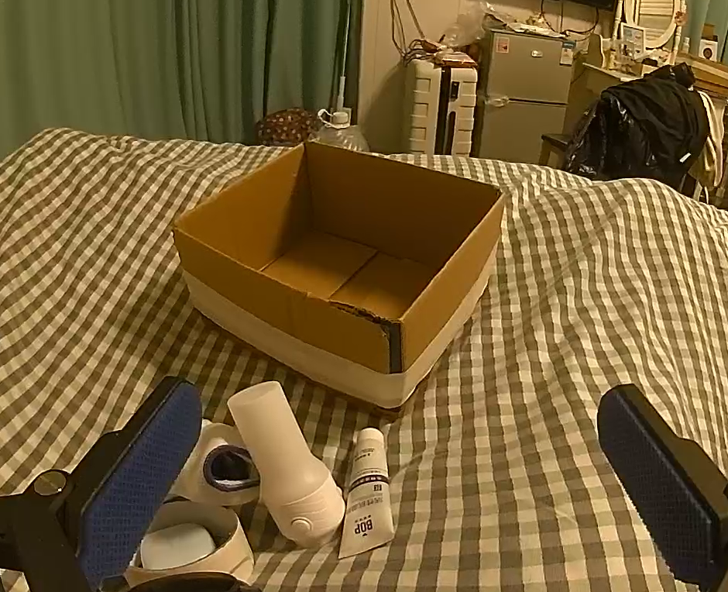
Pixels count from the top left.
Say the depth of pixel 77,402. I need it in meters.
0.329 m
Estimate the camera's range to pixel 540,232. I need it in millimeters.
473 mm
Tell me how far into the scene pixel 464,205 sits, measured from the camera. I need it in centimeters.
41.1 cm
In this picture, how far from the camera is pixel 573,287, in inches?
15.4 in
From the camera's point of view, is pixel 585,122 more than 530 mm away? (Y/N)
Y
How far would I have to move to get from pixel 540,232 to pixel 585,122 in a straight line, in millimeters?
1073 mm
